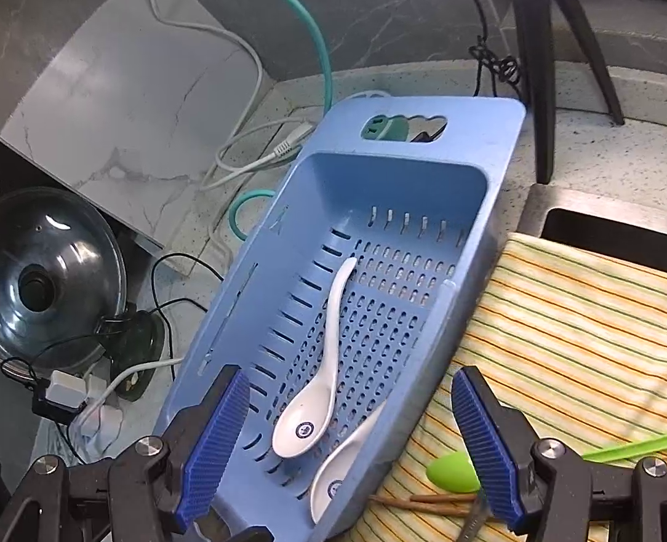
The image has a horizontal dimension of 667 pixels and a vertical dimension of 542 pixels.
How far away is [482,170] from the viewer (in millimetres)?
209

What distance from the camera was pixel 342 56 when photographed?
15.92 inches

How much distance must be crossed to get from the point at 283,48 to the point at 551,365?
0.465 meters

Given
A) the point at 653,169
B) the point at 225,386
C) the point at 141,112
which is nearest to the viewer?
the point at 225,386

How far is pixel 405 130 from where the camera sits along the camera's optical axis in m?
0.262

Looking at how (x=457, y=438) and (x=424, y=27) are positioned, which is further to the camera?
(x=424, y=27)

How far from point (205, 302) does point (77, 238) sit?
0.276m

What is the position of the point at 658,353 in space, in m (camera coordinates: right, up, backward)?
(0.175, -0.045, -0.147)

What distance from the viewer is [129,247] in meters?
0.567

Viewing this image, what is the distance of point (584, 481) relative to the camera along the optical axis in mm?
58

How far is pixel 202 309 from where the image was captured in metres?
0.440

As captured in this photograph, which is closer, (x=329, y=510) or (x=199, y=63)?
(x=329, y=510)

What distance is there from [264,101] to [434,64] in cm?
26.8

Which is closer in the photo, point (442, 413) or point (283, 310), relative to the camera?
point (442, 413)

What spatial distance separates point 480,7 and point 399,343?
0.286m

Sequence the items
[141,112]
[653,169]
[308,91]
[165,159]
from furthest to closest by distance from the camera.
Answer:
[308,91]
[165,159]
[141,112]
[653,169]

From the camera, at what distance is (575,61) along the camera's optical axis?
241 millimetres

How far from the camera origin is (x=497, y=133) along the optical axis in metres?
0.214

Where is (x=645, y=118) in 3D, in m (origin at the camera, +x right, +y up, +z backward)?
(0.269, 0.135, -0.227)

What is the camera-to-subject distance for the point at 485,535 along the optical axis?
159mm

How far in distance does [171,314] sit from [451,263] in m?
0.369

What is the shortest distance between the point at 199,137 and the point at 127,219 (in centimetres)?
14.4

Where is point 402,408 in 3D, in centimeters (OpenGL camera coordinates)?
(3.4, -6.8, -17.7)
